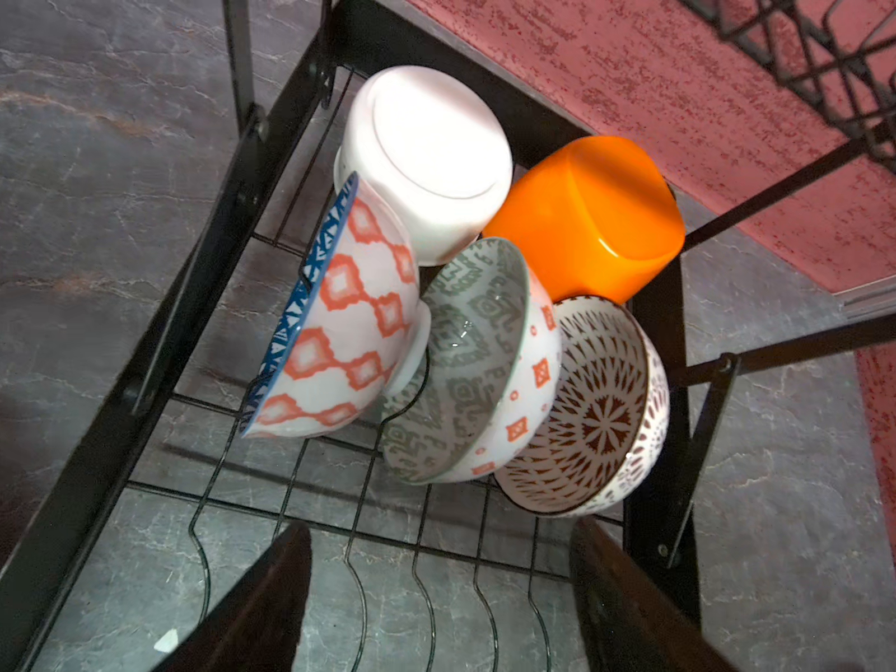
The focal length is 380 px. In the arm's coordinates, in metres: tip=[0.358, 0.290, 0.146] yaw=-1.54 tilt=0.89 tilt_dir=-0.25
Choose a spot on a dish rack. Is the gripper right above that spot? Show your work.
Dish rack: at (138, 378)
Spot straight below the gripper: (359, 512)
Gap right in the image ≈ -0.093 m
Gap up in the image ≈ 0.047 m
Image right, in the arm's axes = (cos(yaw), sin(yaw)) = (cos(-1.54), sin(-1.54)) = (0.031, -1.000)
Image up, in the arm's axes = (-sin(yaw), cos(yaw)) = (1.000, 0.031)
Move = gap right × image right + gap up × image up = -0.093 × (0.031, -1.000) + 0.047 × (1.000, 0.031) = (0.044, 0.094) m
Target = tip + move = (0.358, 0.290) + (0.044, 0.094) = (0.402, 0.384) m
Distance to move = √(0.044² + 0.094²) = 0.104 m
Lined up (within 0.02 m)? 0.104 ≥ 0.02, so no
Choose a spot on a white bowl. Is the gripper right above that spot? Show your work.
White bowl: at (424, 157)
Spot straight below the gripper: (359, 512)
Gap right in the image ≈ 0.013 m
Gap up in the image ≈ 0.169 m
Image right, in the arm's axes = (cos(yaw), sin(yaw)) = (cos(-1.54), sin(-1.54)) = (0.031, -1.000)
Image up, in the arm's axes = (-sin(yaw), cos(yaw)) = (1.000, 0.031)
Move = gap right × image right + gap up × image up = 0.013 × (0.031, -1.000) + 0.169 × (1.000, 0.031) = (0.169, -0.008) m
Target = tip + move = (0.358, 0.290) + (0.169, -0.008) = (0.527, 0.282) m
Distance to move = √(0.169² + (-0.008)²) = 0.169 m
Lined up (within 0.02 m)? 0.169 ≥ 0.02, so no
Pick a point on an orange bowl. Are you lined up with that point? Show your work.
Orange bowl: at (586, 222)
Spot straight below the gripper: (359, 512)
Gap right in the image ≈ 0.099 m
Gap up in the image ≈ 0.136 m
Image right, in the arm's axes = (cos(yaw), sin(yaw)) = (cos(-1.54), sin(-1.54)) = (0.031, -1.000)
Image up, in the arm's axes = (-sin(yaw), cos(yaw)) = (1.000, 0.031)
Move = gap right × image right + gap up × image up = 0.099 × (0.031, -1.000) + 0.136 × (1.000, 0.031) = (0.139, -0.095) m
Target = tip + move = (0.358, 0.290) + (0.139, -0.095) = (0.497, 0.195) m
Distance to move = √(0.139² + (-0.095)²) = 0.168 m
Lined up (within 0.02 m)? 0.168 ≥ 0.02, so no
